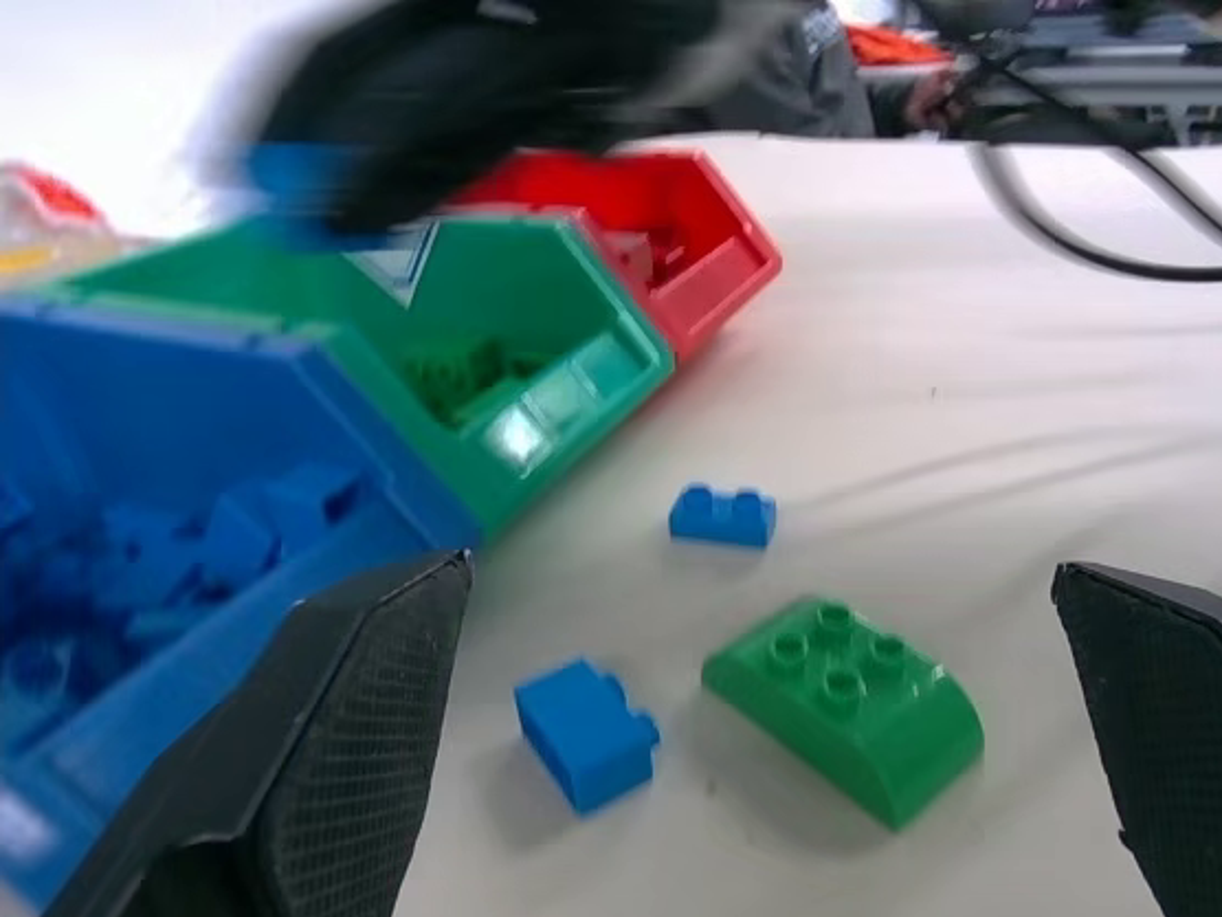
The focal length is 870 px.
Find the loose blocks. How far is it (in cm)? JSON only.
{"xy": [847, 704], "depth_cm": 18.1}
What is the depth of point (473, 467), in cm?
22.9
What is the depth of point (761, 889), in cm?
16.7
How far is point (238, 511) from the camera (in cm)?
21.7
